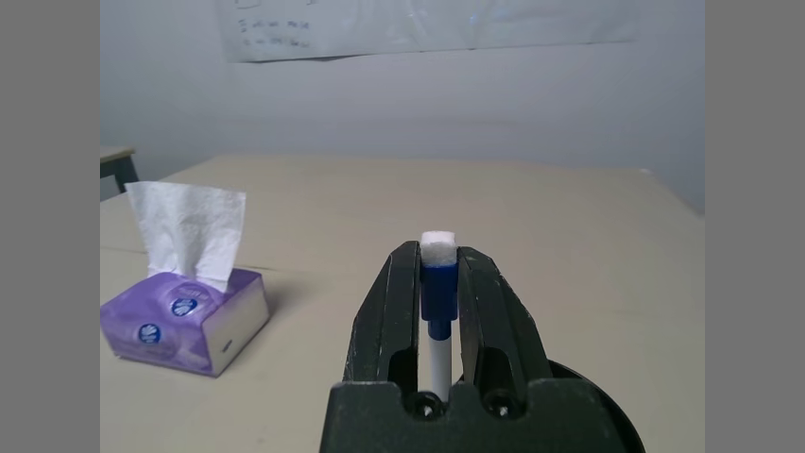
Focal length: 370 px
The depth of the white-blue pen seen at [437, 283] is 124mm.
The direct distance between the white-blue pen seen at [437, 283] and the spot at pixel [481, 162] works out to 913mm.
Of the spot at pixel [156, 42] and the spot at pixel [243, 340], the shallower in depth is the spot at pixel [243, 340].
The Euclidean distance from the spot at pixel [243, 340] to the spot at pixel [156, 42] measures 1657mm.
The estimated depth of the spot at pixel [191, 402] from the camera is 325mm.
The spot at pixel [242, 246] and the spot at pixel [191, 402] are 302mm apart.
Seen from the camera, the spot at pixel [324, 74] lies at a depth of 1390mm.
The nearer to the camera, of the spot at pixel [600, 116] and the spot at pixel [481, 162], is the spot at pixel [481, 162].
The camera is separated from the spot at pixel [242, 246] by 594mm.
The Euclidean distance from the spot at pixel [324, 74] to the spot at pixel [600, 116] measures 979mm.
